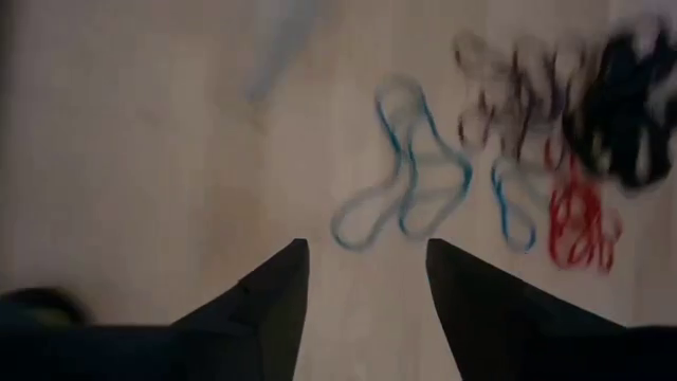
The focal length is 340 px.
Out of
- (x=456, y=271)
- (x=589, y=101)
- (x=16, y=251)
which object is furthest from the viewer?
(x=589, y=101)

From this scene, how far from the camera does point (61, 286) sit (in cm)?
21.7

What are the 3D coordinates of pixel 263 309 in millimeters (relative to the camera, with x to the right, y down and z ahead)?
(-14, 21, 63)

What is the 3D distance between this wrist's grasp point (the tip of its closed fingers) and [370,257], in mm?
157

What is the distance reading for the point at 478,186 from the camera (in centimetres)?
28.4

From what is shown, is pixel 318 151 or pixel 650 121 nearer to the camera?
pixel 318 151

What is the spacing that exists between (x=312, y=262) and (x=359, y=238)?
0.130 feet

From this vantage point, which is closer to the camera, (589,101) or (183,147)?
(183,147)

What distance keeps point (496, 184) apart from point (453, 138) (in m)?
0.06

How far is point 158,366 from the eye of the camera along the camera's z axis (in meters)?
0.04

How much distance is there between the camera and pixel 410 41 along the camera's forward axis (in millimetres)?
274

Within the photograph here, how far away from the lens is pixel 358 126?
0.863 ft

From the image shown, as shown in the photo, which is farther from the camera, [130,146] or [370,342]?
[370,342]

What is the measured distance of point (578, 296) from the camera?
304 mm

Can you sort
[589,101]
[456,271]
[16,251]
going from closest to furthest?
[456,271], [16,251], [589,101]

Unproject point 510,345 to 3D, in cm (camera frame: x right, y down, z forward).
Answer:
(3.3, 2.9, 6.5)

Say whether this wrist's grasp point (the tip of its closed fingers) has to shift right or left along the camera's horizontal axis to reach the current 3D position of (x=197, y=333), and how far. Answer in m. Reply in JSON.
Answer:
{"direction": "left", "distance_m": 0.026}

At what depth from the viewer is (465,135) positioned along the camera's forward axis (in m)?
0.28

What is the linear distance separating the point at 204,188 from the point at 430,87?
19.1cm

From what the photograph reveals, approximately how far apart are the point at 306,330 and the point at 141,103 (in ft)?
0.65

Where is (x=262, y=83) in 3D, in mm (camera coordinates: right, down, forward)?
(-56, -80, 248)

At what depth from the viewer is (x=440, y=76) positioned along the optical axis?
0.28 metres

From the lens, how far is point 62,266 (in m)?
0.22

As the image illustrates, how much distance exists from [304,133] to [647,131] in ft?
1.05

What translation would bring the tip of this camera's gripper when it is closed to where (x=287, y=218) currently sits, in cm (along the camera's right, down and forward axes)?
(-4.9, -0.1, 14.0)

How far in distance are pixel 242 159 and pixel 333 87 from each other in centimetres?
8.7

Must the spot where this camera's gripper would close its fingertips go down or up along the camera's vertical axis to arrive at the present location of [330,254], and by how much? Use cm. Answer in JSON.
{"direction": "down", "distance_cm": 2.6}
